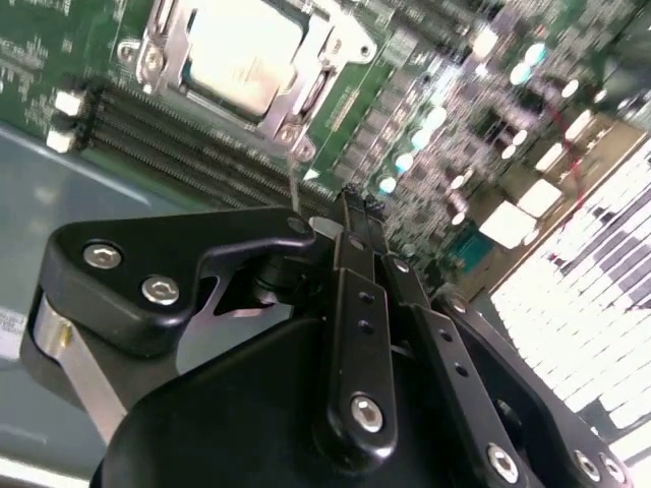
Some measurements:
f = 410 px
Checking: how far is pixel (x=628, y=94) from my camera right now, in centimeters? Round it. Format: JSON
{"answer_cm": 18}
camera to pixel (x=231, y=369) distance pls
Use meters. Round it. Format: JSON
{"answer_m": 0.07}
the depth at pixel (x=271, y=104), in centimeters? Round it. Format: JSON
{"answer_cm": 19}
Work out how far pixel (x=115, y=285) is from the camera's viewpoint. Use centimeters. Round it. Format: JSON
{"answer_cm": 7}
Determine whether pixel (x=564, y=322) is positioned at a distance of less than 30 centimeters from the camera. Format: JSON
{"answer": true}
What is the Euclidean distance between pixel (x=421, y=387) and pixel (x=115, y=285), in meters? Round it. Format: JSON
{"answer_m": 0.06}
